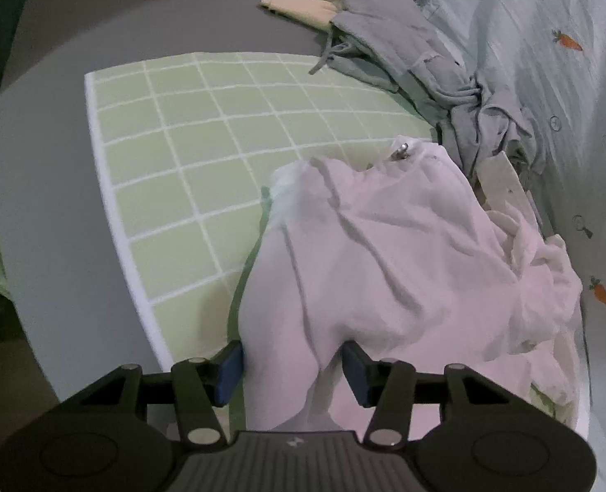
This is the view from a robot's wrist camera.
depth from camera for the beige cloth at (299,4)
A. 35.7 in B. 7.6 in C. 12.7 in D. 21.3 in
C
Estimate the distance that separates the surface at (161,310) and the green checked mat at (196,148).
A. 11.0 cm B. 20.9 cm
A
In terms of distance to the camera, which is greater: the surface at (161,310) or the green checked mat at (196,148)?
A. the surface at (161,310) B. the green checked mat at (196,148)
B
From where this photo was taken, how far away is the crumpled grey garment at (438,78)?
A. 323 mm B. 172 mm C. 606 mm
A
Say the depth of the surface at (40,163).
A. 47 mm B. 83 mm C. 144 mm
C
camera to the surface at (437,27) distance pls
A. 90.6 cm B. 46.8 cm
B
